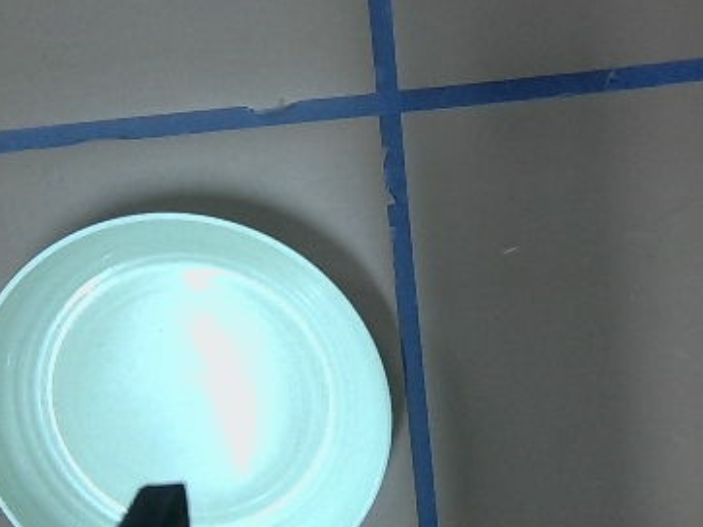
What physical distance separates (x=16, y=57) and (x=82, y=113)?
1.46 inches

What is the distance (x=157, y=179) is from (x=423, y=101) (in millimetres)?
127

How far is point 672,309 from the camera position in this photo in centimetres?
42.3

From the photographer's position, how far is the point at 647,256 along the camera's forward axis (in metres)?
0.418

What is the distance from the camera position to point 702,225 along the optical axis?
41.3cm

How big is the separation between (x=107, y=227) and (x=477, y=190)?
167mm

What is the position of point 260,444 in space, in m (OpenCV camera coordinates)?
(-0.044, 0.089, 0.445)

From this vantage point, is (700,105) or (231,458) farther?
(231,458)

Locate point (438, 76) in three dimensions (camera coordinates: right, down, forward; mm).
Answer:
(39, -83, 405)

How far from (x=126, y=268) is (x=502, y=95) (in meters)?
0.189

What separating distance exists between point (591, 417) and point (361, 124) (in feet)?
0.594

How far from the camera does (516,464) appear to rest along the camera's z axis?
0.447m

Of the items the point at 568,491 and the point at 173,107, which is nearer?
the point at 173,107

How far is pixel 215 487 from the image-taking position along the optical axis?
1.479ft

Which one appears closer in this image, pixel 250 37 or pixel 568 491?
pixel 250 37

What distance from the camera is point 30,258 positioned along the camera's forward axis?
0.436 meters

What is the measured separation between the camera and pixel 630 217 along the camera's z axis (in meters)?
0.414

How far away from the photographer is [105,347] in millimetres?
437

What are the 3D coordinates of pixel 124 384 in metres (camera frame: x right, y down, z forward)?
(-0.109, 0.059, 0.441)

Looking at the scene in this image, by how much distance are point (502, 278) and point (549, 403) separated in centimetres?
6.8

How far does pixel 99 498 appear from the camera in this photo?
17.85 inches
